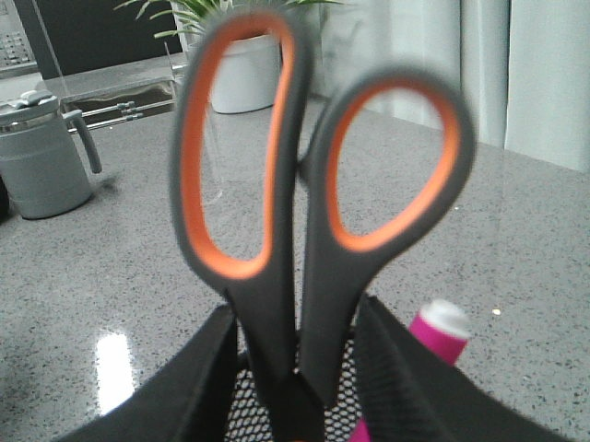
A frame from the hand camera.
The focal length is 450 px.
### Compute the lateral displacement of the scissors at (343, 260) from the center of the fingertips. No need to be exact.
9 millimeters to the right

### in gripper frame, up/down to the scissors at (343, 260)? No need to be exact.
25 millimeters up

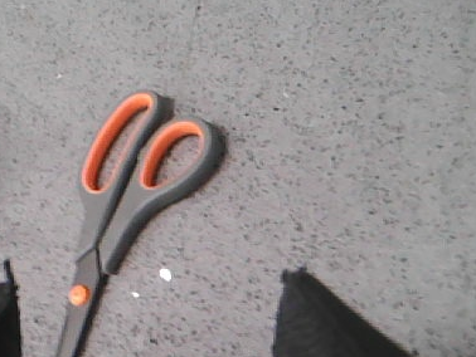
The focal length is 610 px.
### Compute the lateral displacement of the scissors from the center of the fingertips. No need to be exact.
15 millimeters to the left

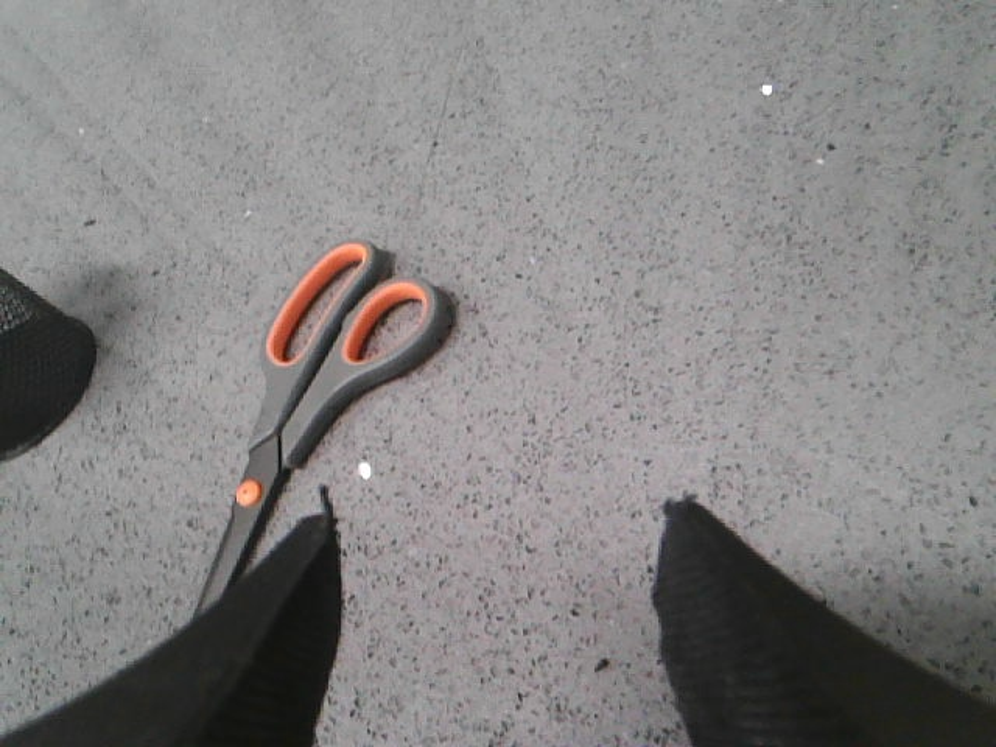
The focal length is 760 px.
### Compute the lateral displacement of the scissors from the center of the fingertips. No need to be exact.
75 millimeters to the left

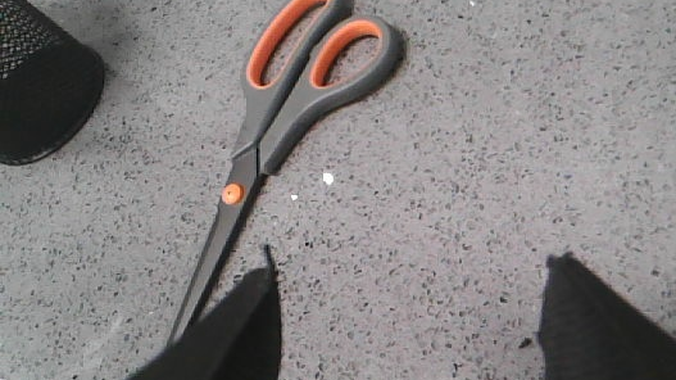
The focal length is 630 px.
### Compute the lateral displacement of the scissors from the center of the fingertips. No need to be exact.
60 millimeters to the left

